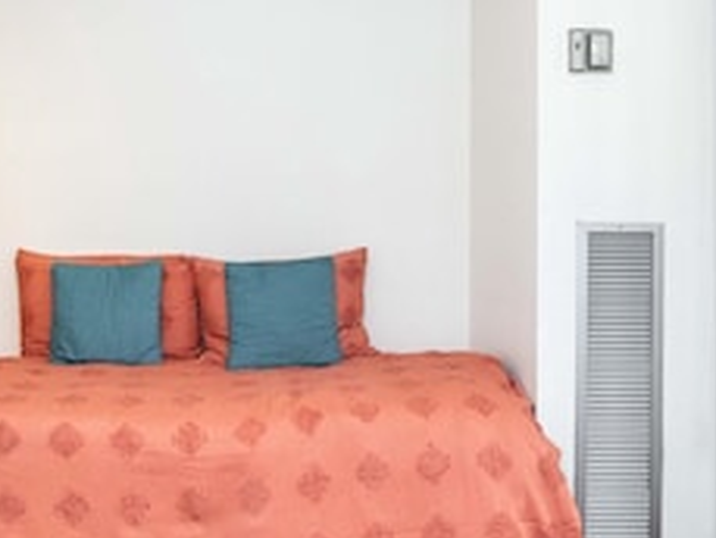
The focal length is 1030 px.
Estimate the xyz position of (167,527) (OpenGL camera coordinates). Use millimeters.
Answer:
(-540, -710, -2900)

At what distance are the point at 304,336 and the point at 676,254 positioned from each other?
1.23m

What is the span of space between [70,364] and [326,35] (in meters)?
1.55

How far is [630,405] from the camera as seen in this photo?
10.8 feet

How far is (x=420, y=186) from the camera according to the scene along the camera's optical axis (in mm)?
3993

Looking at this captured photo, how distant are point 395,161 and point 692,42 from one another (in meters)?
1.19

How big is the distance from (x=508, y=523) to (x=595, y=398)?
532 millimetres

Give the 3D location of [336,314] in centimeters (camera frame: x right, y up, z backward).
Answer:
(-9, -15, -374)

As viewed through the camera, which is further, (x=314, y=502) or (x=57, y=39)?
(x=57, y=39)

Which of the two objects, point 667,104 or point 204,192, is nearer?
point 667,104

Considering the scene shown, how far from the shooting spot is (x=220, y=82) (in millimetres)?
3866

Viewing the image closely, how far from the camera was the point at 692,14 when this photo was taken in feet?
10.4

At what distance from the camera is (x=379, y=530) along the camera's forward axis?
294 centimetres

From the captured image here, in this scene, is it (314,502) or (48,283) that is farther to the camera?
(48,283)

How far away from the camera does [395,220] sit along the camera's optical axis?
399cm

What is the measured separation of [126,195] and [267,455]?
4.48 feet

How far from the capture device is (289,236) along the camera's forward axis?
155 inches

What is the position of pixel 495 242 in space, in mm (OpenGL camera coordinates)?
(462, 103, -3675)

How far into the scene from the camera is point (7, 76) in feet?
12.3

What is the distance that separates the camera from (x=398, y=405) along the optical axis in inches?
120

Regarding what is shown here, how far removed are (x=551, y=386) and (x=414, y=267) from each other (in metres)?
0.91
